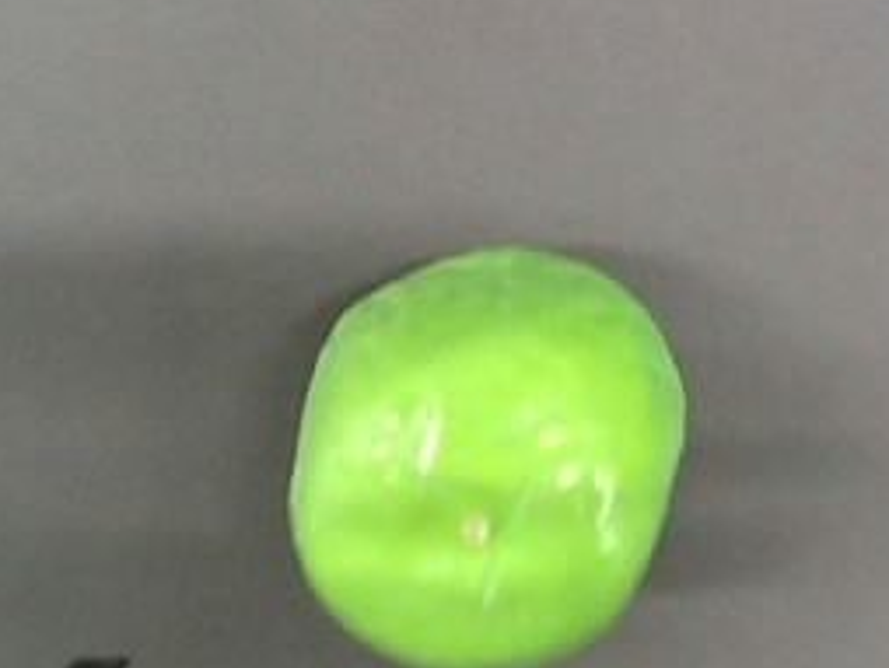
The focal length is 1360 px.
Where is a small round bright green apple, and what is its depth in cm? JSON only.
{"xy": [498, 407], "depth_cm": 21.9}
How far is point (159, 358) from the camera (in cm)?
28.3
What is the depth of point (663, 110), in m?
0.276
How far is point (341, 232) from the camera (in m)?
0.279
